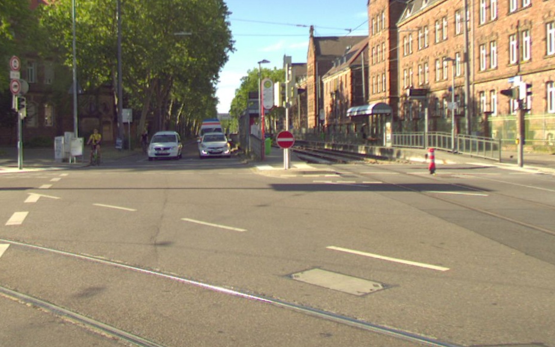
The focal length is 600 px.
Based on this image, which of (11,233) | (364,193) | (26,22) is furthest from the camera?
(26,22)

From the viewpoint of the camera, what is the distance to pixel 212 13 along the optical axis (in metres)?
54.7

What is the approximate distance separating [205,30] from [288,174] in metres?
34.2

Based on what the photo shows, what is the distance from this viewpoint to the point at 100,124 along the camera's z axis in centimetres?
5778

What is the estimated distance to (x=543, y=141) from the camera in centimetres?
3824

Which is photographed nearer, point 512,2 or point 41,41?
point 41,41

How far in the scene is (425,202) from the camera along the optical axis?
1345cm

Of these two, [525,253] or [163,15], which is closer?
[525,253]

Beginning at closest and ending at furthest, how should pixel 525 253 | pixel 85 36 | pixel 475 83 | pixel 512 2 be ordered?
pixel 525 253
pixel 85 36
pixel 512 2
pixel 475 83

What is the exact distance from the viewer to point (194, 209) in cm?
1165

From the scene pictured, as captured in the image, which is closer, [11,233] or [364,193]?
[11,233]

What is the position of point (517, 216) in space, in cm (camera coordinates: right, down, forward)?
(402, 69, 1125)

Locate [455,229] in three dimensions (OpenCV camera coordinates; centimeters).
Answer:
(260, 79, 969)

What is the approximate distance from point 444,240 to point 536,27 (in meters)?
40.6

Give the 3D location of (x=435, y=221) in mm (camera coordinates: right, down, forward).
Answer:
(2530, 736, 10599)

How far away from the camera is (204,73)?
52083 millimetres

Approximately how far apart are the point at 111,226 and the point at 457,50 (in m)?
53.1

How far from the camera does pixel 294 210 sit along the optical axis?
38.5 feet

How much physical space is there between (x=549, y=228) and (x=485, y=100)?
4576cm

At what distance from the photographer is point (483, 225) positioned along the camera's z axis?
1009 centimetres

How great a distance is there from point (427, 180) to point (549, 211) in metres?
7.93

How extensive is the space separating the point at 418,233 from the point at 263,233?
7.26 ft

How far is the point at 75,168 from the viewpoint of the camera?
94.7 ft
